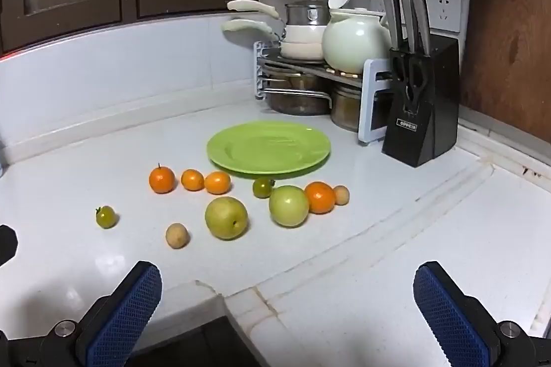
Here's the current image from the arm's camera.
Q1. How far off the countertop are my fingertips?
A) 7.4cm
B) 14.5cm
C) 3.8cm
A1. B

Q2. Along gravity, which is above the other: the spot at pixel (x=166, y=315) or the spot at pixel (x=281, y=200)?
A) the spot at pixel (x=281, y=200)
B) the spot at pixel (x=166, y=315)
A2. A

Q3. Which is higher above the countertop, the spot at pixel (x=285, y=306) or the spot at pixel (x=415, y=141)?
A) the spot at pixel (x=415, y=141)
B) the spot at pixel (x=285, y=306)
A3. A

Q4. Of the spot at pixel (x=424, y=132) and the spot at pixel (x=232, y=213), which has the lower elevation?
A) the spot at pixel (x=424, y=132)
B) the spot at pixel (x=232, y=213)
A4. B

